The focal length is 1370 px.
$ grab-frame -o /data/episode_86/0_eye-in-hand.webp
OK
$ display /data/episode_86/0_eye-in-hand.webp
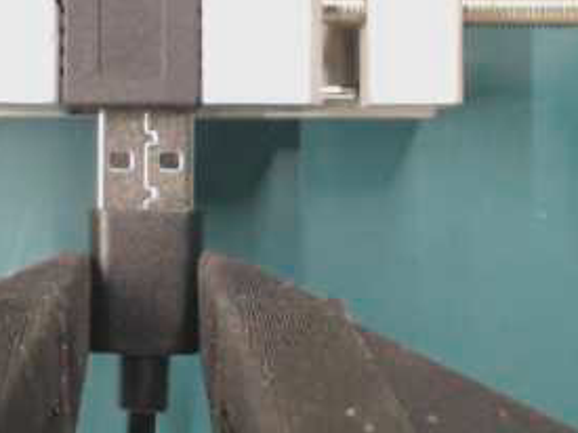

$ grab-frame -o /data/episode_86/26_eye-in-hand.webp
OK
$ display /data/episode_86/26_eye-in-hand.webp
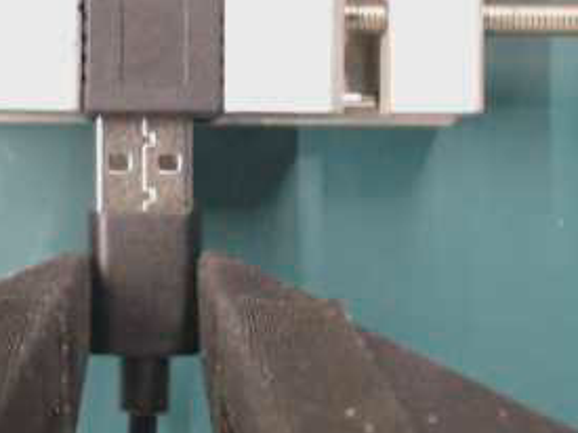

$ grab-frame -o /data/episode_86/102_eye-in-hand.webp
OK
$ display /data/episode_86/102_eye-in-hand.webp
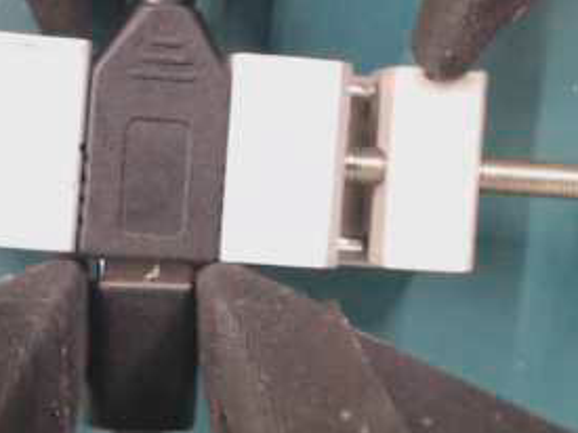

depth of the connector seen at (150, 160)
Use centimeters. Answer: roughly 16.6 cm
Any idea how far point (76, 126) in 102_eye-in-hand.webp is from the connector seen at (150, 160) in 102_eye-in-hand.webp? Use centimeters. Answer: roughly 1.0 cm
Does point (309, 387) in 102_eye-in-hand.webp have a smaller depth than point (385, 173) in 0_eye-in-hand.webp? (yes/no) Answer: yes
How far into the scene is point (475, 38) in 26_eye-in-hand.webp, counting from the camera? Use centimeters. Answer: roughly 16.8 cm
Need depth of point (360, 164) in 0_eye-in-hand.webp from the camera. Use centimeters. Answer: roughly 18.9 cm
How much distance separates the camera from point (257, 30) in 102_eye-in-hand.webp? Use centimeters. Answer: roughly 18.3 cm
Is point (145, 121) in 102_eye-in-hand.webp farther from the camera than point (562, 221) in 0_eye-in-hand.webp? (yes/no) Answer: no
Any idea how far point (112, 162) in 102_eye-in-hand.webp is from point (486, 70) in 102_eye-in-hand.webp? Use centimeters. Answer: roughly 5.6 cm
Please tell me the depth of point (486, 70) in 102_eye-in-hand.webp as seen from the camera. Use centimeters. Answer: roughly 19.0 cm
